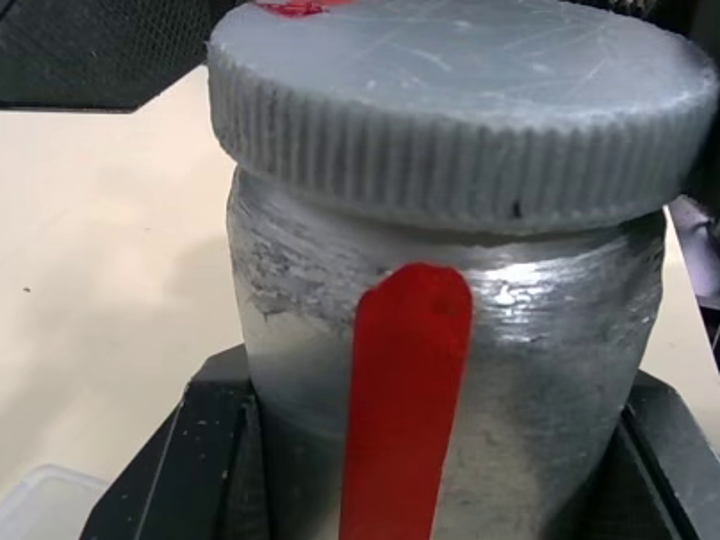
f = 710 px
Q: Give me the range from the camera to pixel (x=104, y=330). Give it in cm. Just the number.
A: 33
Q: Estimate depth: pixel (x=462, y=476). Give it in cm. Just the number.
A: 6
Q: Compute the norm of the vector from pixel (x=432, y=389) to pixel (x=307, y=31). Give it in cm. Just the number.
A: 3
Q: Pixel (x=16, y=16) is how far from the camera? Give it in cm. Just the number.
A: 7
Q: Kindly provide the distance between pixel (x=16, y=16) and pixel (x=462, y=476). Give it in cm. Just the number.
A: 6
Q: At what distance from the camera does pixel (x=114, y=273) appear? Give it in cm. Just the number.
A: 38
Q: Tell me how far into the scene pixel (x=432, y=389) sits, measured from the camera. Give it in cm. Just the number.
A: 6
